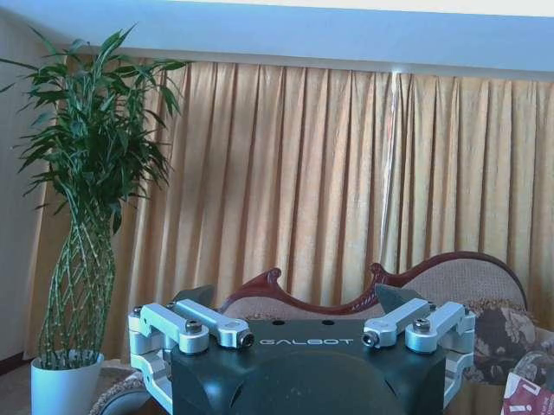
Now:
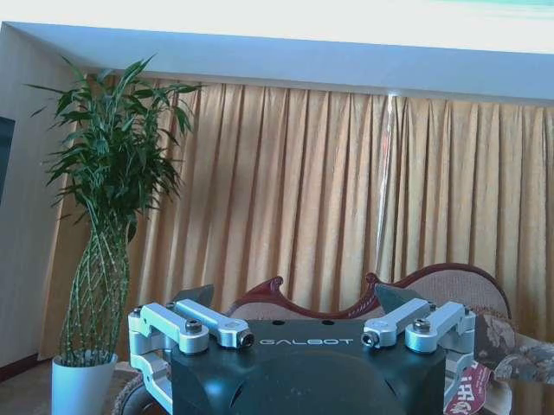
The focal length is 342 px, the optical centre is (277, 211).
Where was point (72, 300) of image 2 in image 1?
[51, 297]
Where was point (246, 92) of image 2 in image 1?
[239, 71]
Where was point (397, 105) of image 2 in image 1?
[402, 83]
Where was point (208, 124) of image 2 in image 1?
[199, 106]
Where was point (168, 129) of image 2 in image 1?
[155, 111]
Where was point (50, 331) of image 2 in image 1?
[36, 329]
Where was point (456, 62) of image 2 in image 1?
[469, 31]
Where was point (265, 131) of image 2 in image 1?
[260, 113]
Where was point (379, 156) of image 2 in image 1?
[383, 138]
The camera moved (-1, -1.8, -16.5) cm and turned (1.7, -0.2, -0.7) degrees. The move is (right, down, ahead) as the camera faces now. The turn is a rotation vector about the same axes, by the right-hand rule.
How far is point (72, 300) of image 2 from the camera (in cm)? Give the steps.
Same point in image 1: (51, 297)
Lens distortion: small
Corrected for the turn = (51, 297) rotated by (-1.7, 0.2, 0.7) degrees = (50, 305)
Parallax in x = 50 - 72 = -22 px
Pixels from centre = 50 - 277 = -227 px
Depth = (focal length * move right - pixels from centre * move ahead) / parallax = (342 * (-1) - (-227) * (-16.5)) / (-22) = (-342 - 3745.5) / (-22) = -4087.5 / (-22) = 185.8 cm
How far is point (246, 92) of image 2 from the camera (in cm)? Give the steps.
Same point in image 1: (239, 71)
Lens distortion: small
Corrected for the turn = (239, 71) rotated by (-1.7, 0.2, 0.7) degrees = (242, 82)
Parallax in y = 82 - 92 = -10 px
Pixels from centre = 82 - 211 = -129 px
Depth = (focal length * move down - pixels from centre * move ahead) / parallax = (342 * (-1.8) - (-129) * (-16.5)) / (-10) = (-615.6 - 2128.5) / (-10) = -2744.1 / (-10) = 274.4 cm
